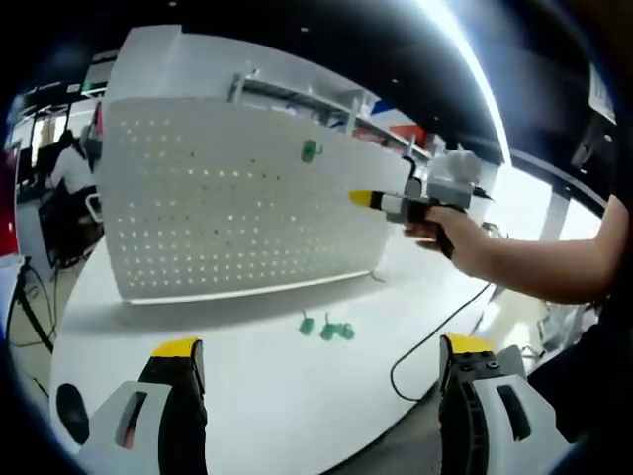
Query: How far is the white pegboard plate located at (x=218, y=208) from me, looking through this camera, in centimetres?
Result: 32.5 cm.
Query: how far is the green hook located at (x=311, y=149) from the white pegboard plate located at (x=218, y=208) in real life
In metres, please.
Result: 0.200 m.
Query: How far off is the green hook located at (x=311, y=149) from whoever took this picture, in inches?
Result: 14.6 in.
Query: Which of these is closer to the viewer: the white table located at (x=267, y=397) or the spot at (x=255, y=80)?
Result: The white table located at (x=267, y=397).
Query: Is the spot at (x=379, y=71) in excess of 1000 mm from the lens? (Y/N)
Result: Y.
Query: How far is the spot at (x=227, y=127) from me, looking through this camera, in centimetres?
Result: 27.1 cm.
